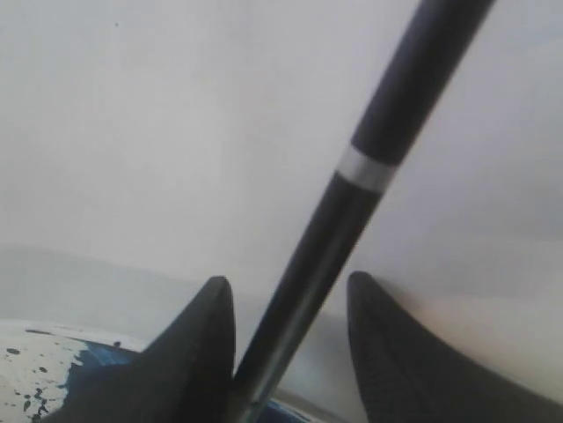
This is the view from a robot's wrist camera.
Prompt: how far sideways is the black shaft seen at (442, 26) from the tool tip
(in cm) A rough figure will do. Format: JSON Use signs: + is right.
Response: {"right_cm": 3}

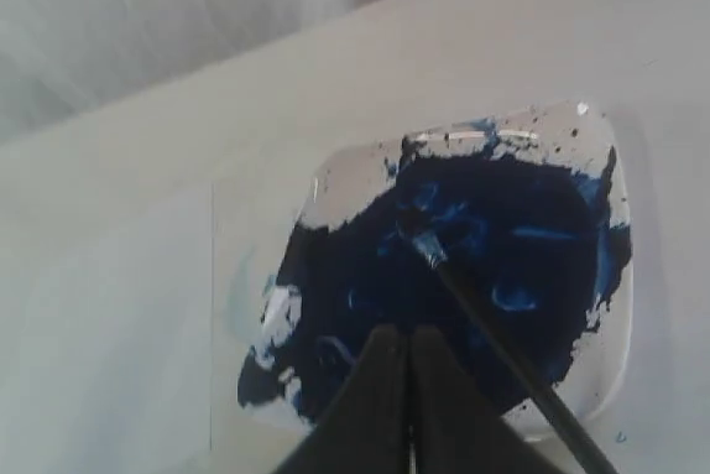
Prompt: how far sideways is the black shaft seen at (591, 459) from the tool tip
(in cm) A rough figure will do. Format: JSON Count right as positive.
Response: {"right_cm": 9}

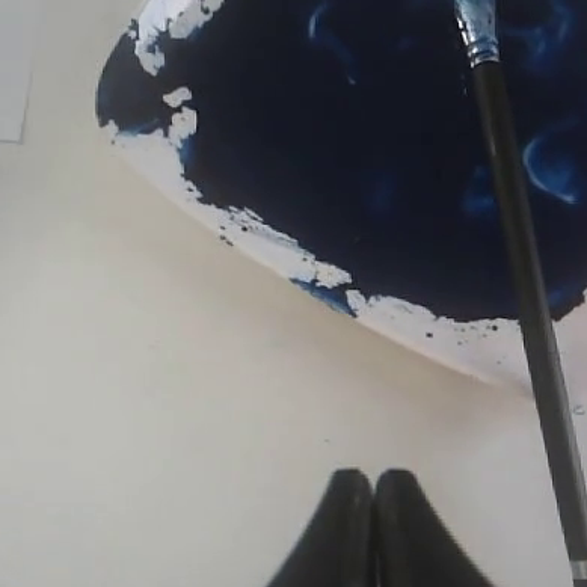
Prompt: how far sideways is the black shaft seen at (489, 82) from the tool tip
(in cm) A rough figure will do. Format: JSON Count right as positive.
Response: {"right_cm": 5}

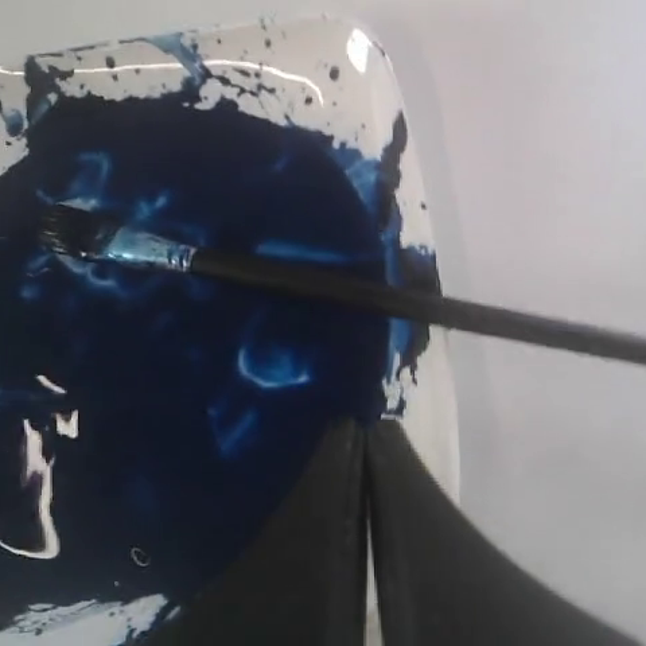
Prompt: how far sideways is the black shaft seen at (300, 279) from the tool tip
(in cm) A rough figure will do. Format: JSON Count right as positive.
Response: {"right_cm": -2}

